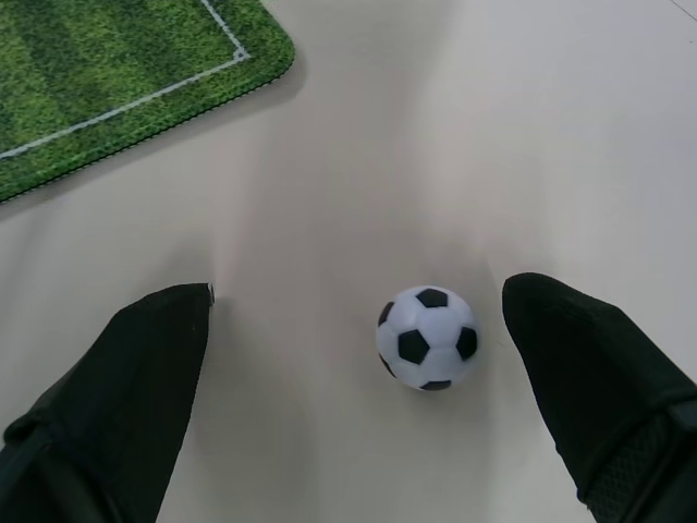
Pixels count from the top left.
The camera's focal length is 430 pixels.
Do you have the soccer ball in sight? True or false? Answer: true
